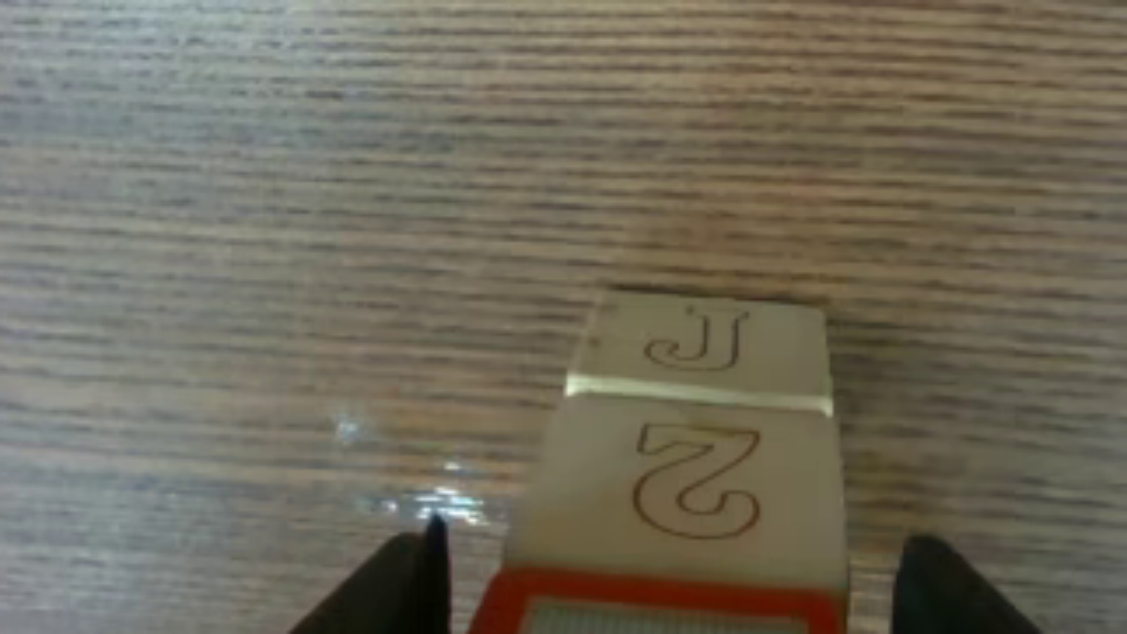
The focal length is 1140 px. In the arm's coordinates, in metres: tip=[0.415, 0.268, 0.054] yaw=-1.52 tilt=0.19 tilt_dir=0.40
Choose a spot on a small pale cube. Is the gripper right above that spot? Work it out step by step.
Small pale cube: at (666, 348)
Spot straight below the gripper: (665, 589)
Offset right in the picture ≈ -0.003 m
Offset up in the picture ≈ 0.003 m
Picture right, in the arm's axes = (cos(yaw), sin(yaw)) = (cos(-1.52), sin(-1.52)) = (0.051, -0.999)
Picture up, in the arm's axes = (-sin(yaw), cos(yaw)) = (0.999, 0.051)
Move = offset right · picture right + offset up · picture up = -0.003 · (0.051, -0.999) + 0.003 · (0.999, 0.051) = (0.003, 0.003) m
Target = tip + move = (0.415, 0.268) + (0.003, 0.003) = (0.418, 0.271) m
Length of the move = √(0.003² + 0.003²) = 0.004 m
Lined up (within 0.02 m)? 0.004 < 0.02, so yes
